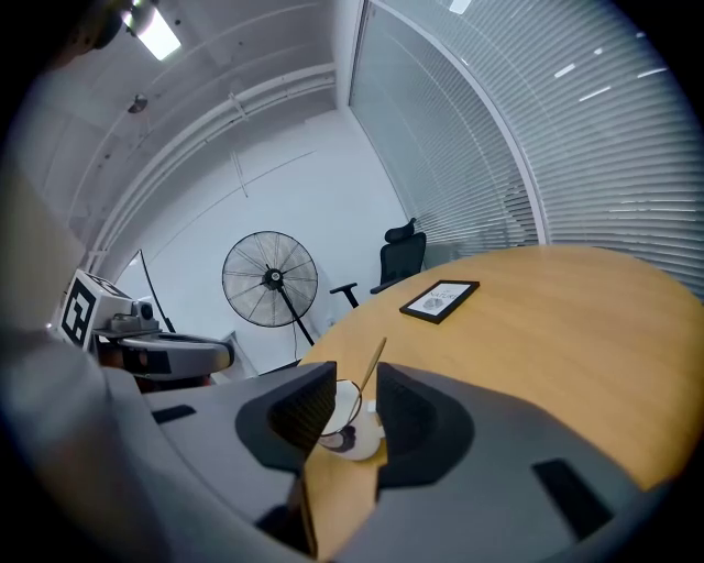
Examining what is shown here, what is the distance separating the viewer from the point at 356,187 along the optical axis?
4.955 ft

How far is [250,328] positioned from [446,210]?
212.4 centimetres

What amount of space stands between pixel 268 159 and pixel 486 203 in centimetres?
196.5

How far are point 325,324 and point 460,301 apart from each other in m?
1.527

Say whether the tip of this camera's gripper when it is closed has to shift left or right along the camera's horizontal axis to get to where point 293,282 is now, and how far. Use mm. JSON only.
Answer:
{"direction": "left", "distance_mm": 504}

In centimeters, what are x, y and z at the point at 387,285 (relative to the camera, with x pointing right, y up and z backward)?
(16.9, -2.7, -83.0)

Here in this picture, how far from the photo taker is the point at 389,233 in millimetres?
1437

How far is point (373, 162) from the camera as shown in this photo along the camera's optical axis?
1.376 metres

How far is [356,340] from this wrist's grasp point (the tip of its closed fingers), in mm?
367

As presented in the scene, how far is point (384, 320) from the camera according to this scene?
1.612 ft

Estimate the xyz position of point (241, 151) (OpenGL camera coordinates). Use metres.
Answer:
(-1.277, 1.457, -1.376)

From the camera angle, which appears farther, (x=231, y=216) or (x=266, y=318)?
(x=231, y=216)

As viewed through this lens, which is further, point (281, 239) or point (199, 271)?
point (199, 271)

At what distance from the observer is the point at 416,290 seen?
0.589 m

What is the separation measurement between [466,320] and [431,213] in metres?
0.980

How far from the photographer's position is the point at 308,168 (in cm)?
147.3

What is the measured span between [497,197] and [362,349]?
826mm

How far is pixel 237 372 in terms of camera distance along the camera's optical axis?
165.7 cm

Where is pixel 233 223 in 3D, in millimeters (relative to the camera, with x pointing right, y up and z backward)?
(-1279, 597, -1485)

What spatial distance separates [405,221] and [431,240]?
0.385 m

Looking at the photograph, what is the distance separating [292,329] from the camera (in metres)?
1.688

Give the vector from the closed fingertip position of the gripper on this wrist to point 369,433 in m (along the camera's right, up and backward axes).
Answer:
(0.025, -0.141, -0.058)

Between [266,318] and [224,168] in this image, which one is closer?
[266,318]

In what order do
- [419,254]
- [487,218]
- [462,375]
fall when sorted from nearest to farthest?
1. [462,375]
2. [487,218]
3. [419,254]

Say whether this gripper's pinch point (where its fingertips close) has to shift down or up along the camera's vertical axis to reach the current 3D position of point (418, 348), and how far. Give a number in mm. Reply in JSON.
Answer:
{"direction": "down", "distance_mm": 87}

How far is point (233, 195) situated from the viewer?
56.79 inches

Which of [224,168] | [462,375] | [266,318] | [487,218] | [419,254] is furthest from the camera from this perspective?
[224,168]
